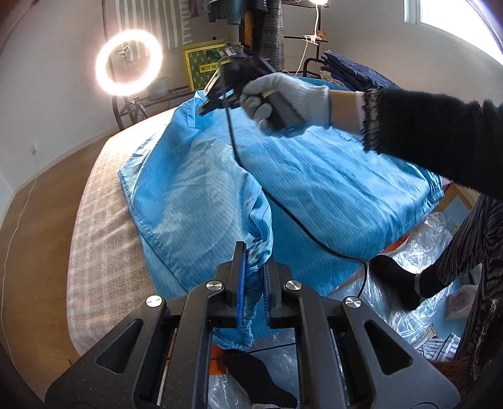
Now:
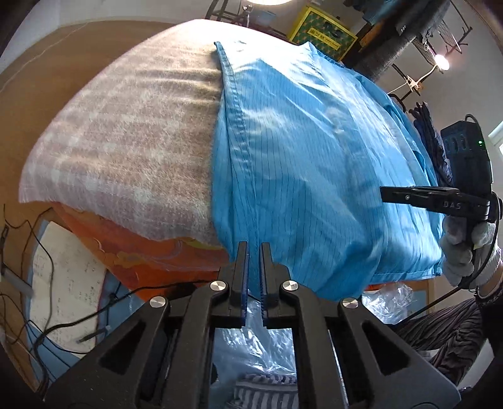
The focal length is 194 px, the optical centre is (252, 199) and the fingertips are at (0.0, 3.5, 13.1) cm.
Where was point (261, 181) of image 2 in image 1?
[189, 268]
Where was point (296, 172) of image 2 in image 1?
[205, 247]
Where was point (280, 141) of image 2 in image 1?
[184, 233]
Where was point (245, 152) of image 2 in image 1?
[172, 260]
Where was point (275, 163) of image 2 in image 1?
[189, 252]
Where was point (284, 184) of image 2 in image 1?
[201, 259]
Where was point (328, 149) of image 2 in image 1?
[220, 198]
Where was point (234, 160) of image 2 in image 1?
[172, 270]
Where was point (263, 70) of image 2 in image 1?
[146, 180]
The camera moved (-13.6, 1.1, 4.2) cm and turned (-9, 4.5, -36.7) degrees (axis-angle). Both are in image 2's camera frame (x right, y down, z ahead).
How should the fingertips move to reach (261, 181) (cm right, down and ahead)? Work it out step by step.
In image 1: (189, 268)
Lens distortion: too large to triangulate
Depth by eye ≈ 16.6 cm
Right of the camera = (x - centre x) * depth / focal length = (261 - 252) * 16.6 / 194 = 0.8 cm
Down from the camera = (y - centre y) * depth / focal length = (181 - 199) * 16.6 / 194 = -1.5 cm
Offset = (right, down, depth) - fingertips = (0.8, -1.5, 16.6) - (0.0, 3.5, 13.1) = (0.8, -5.0, 3.5) cm
Would the fingertips close on that exact spot? no
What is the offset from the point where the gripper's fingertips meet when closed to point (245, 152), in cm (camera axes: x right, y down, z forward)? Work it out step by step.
In image 1: (172, 260)
Lens distortion: too large to triangulate
Depth by eye ≈ 17.4 cm
Right of the camera = (x - centre x) * depth / focal length = (245 - 252) * 17.4 / 194 = -0.6 cm
Down from the camera = (y - centre y) * depth / focal length = (152 - 199) * 17.4 / 194 = -4.2 cm
Offset = (right, down, depth) - fingertips = (-0.6, -4.2, 17.4) - (0.0, 3.5, 13.1) = (-0.6, -7.7, 4.3) cm
Would the fingertips close on that exact spot? no
